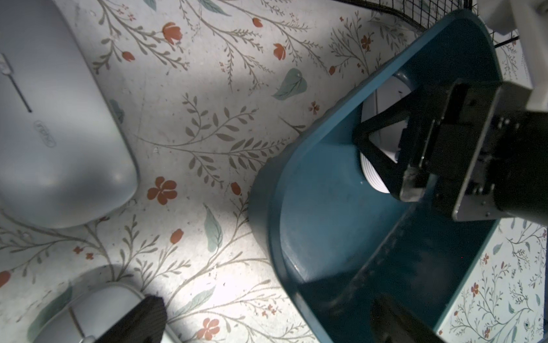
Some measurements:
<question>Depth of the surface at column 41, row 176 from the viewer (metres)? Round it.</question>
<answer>0.09 m.</answer>
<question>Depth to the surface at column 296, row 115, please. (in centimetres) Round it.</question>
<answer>18 cm.</answer>
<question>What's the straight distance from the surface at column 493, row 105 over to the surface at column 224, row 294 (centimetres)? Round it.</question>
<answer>18 cm.</answer>
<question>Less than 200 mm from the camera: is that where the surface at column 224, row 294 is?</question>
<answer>Yes.</answer>
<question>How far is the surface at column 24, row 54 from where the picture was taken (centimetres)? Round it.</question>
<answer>9 cm.</answer>
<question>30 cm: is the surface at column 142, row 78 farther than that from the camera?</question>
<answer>No.</answer>
